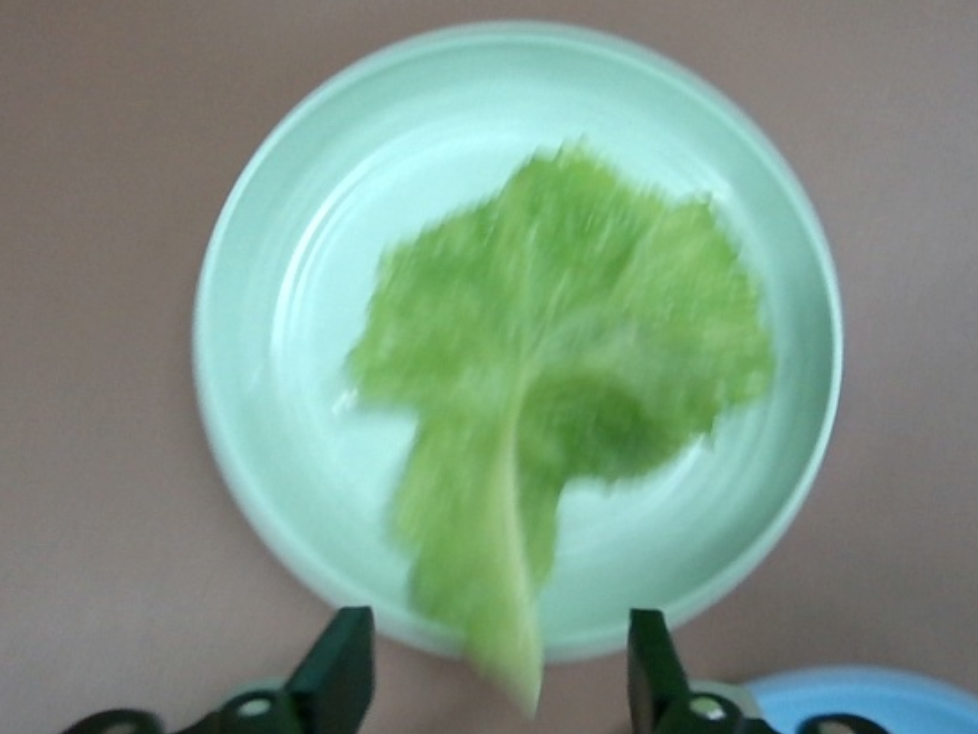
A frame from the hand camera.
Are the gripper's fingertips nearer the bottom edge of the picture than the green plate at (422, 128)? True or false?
True.
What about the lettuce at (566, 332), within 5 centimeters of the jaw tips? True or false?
False.
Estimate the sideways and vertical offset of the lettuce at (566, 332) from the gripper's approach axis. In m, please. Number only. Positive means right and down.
(0.018, -0.080)
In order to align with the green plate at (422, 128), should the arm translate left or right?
left
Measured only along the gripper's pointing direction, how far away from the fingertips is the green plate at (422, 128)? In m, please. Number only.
0.081
